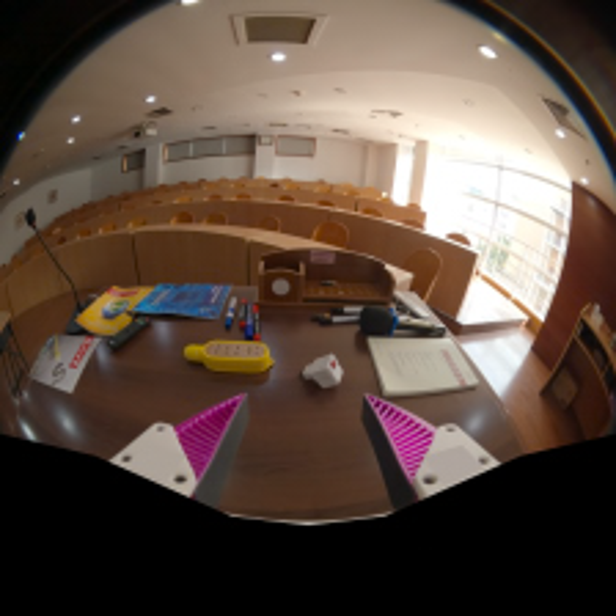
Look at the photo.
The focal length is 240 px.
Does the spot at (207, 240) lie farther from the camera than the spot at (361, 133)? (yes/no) no
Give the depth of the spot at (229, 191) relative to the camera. approx. 4.1 m
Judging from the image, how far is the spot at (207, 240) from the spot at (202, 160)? approx. 5.6 m
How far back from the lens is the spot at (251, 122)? approx. 4.0 m
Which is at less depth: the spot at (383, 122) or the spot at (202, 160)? the spot at (383, 122)
